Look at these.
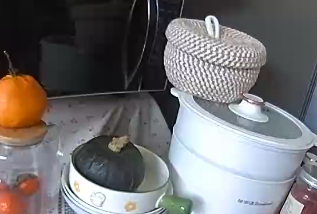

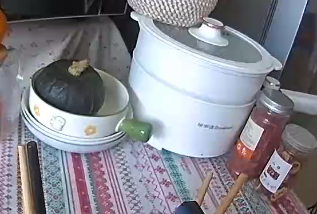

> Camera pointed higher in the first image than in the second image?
Yes.
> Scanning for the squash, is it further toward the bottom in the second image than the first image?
No.
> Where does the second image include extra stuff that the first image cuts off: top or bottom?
Bottom.
